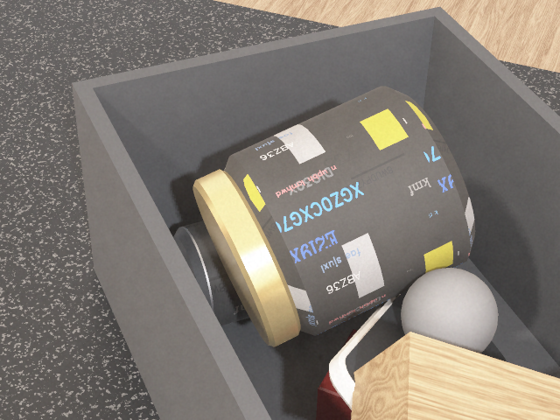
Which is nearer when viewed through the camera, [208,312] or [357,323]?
[208,312]

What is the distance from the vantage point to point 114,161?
1.539 ft

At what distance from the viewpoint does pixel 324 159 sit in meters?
0.44

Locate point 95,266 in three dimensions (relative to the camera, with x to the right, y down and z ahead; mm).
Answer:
(-99, 30, 584)

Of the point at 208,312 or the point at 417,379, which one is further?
the point at 208,312

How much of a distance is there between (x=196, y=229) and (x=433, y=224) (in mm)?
138

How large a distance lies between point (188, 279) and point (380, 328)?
85 millimetres

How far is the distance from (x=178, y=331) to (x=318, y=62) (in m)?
0.19

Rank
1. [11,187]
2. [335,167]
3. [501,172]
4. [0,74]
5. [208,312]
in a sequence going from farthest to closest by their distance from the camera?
1. [0,74]
2. [11,187]
3. [501,172]
4. [335,167]
5. [208,312]

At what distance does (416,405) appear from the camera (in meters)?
0.36

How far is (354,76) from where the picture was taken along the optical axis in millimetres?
574

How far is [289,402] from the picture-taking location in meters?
0.52

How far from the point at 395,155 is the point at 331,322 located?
2.96 inches

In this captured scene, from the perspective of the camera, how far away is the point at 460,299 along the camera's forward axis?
0.44 m

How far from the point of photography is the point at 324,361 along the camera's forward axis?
1.771ft

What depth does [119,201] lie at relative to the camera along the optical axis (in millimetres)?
476

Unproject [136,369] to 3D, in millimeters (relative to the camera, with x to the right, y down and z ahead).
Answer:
(-71, 79, 537)

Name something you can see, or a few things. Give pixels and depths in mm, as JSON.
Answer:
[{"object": "jar", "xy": [337, 214], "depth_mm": 433}]
